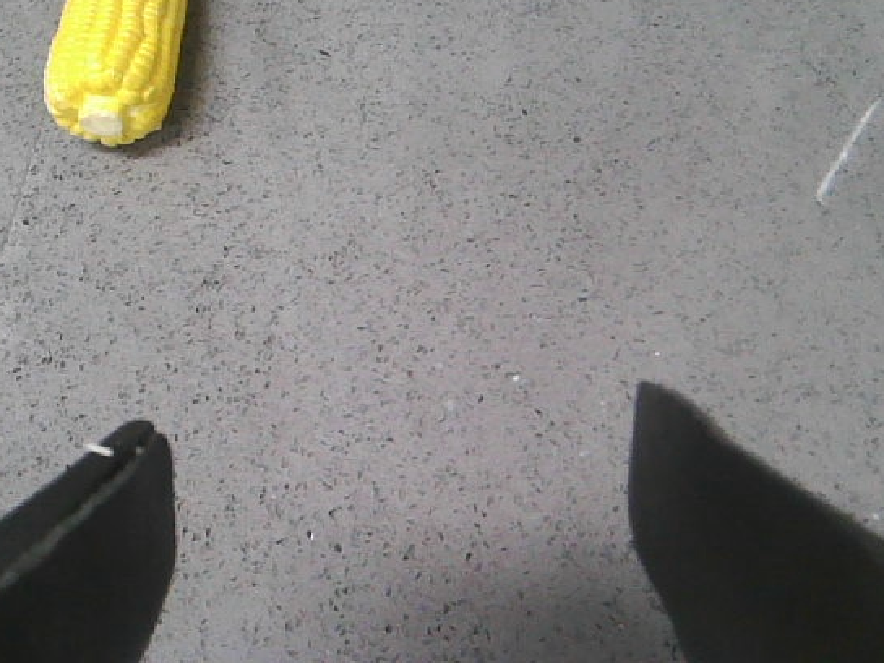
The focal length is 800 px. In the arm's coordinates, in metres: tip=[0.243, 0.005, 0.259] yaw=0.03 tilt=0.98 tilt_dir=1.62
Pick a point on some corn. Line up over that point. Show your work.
Corn: pixel (109, 80)
Spot straight below the gripper: (424, 659)
Gap right in the picture ≈ -0.116 m
Gap up in the picture ≈ 0.198 m
Picture right, in the arm's axes = (cos(yaw), sin(yaw)) = (cos(0.03), sin(0.03)) = (1.000, 0.030)
Picture up, in the arm's axes = (-sin(yaw), cos(yaw)) = (-0.030, 1.000)
Move = gap right × picture right + gap up × picture up = -0.116 × (1.000, 0.030) + 0.198 × (-0.030, 1.000) = (-0.122, 0.195) m
New position = tip + move = (0.243, 0.005) + (-0.122, 0.195) = (0.121, 0.200) m
Distance to move = √((-0.122)² + 0.195²) = 0.230 m
Lined up to begin with (within 0.02 m)? 0.230 ≥ 0.02, so no
